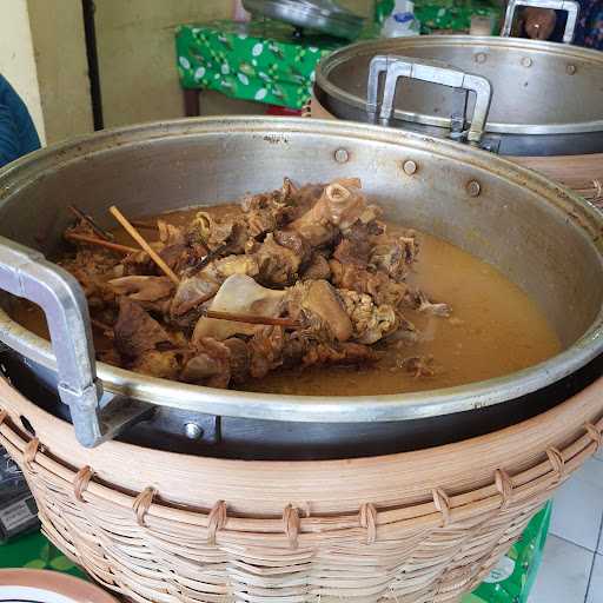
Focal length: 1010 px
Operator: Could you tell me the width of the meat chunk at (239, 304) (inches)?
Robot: About 2 in
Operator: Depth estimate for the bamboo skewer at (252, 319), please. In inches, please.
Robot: About 36 in
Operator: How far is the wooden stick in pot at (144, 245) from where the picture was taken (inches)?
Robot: About 41 in
